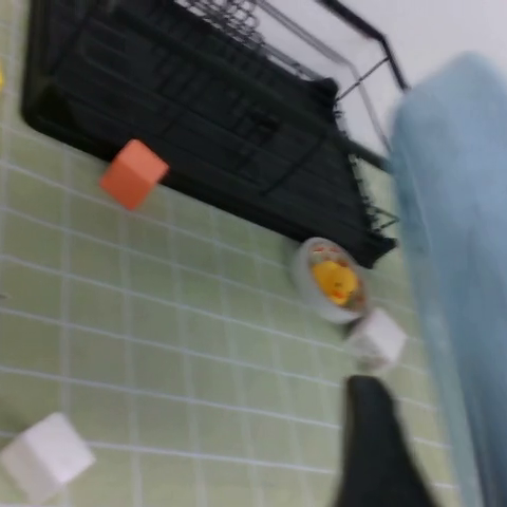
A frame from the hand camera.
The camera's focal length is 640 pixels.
1. To make 'the yellow duck is ___ the camera than the white cube at (x=47, y=456)' true, which would you put in the blank, farther from or closer to?
farther from
2. Seen from in front of a backlit sign showing this photo, does the yellow duck appear to the right or left of the white cube at (x=47, y=456)?
right
3. Would the white cube at (x=47, y=456) have to move rightward in the image to sit directly above or below the yellow duck?
yes
4. Switching sharp focus from the white cube at (x=47, y=456) to the yellow duck, should the focus distance move nearer or farther?
farther
